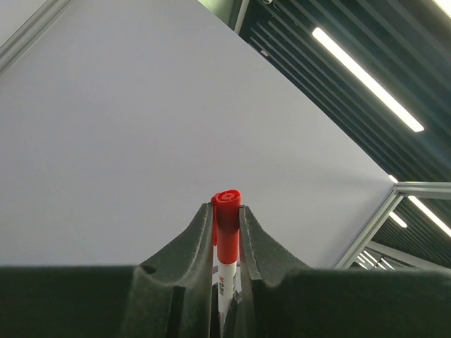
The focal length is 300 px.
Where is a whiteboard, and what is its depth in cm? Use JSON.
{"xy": [140, 117], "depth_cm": 80.9}
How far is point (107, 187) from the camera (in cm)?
79.5
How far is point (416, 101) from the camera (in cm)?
230.3
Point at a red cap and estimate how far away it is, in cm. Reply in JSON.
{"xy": [227, 198], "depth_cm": 14.7}
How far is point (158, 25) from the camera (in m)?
0.818
